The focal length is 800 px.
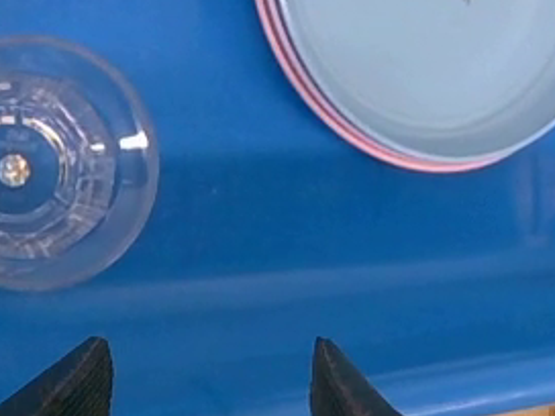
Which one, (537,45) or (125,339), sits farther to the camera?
(537,45)

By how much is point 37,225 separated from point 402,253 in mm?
189

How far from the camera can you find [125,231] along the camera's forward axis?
10.86 inches

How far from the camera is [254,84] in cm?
38.6

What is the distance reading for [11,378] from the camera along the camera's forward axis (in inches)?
10.70

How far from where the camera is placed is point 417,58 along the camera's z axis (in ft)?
1.294

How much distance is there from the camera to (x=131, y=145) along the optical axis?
284 mm

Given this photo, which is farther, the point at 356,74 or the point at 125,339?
the point at 356,74

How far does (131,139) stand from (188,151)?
0.300 ft

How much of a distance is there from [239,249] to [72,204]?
88 millimetres

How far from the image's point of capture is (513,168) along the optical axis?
0.450 m

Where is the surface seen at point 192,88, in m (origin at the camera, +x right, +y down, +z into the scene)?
(-0.039, -0.055, 0.374)

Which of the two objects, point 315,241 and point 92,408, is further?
point 315,241

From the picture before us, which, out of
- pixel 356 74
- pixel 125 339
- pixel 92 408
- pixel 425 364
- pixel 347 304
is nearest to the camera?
pixel 92 408

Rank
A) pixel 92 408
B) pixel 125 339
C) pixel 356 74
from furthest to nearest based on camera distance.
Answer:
1. pixel 356 74
2. pixel 125 339
3. pixel 92 408

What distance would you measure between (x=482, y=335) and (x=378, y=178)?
119 millimetres

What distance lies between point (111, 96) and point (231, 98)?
0.109 meters

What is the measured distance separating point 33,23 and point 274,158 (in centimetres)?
12.6

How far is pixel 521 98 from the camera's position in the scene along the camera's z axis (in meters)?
0.412

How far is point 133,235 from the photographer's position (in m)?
0.275

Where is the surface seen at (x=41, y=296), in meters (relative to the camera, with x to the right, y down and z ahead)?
(-0.103, 0.039, 0.344)

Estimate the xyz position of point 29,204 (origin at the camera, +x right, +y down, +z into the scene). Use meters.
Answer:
(-0.106, -0.001, 0.339)

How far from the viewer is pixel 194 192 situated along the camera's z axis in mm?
375
